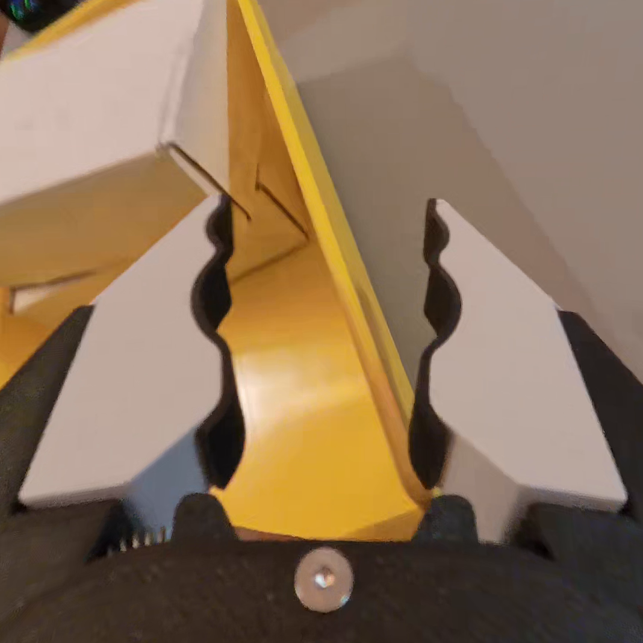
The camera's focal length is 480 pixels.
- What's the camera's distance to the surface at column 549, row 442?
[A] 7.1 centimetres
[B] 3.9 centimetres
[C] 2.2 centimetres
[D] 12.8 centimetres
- A
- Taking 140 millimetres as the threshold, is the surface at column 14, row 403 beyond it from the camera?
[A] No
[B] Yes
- A
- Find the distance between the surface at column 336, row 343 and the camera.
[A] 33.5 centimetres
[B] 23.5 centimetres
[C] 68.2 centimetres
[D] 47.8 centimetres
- B
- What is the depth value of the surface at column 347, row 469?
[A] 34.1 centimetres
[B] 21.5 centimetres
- B
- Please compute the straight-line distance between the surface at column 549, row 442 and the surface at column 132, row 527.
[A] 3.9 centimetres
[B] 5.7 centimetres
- B
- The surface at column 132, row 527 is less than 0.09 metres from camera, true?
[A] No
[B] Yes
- B
